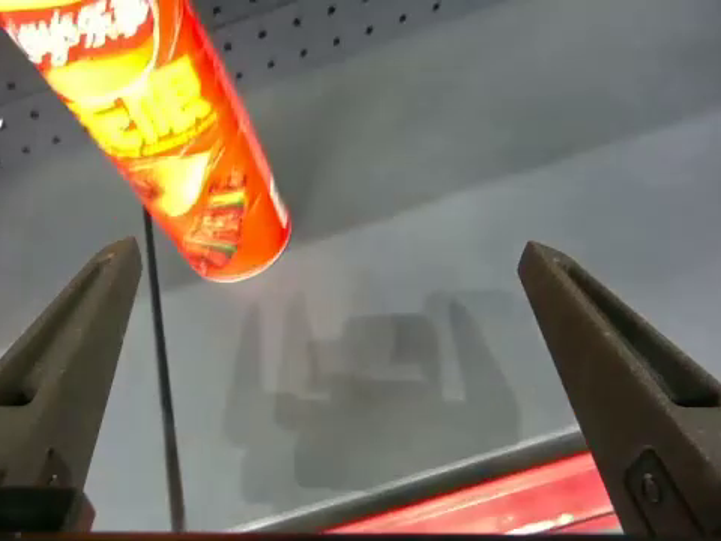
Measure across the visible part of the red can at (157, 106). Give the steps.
True size ~ 6.0 cm
Edges: (104, 150), (219, 58)
Apparent size = sqrt((219 - 104)**2 + (150 - 58)**2) = 147 px
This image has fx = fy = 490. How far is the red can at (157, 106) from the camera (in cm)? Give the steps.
Distance = focal length * true size / apparent size = 490 * 6.0 / 147 = 20.0 cm
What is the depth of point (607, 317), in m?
0.099
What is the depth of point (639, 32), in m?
0.317
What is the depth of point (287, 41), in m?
0.339
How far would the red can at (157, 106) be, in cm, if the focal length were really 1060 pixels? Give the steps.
Distance = focal length * true size / apparent size = 1060 * 6.0 / 147 = 43.3 cm
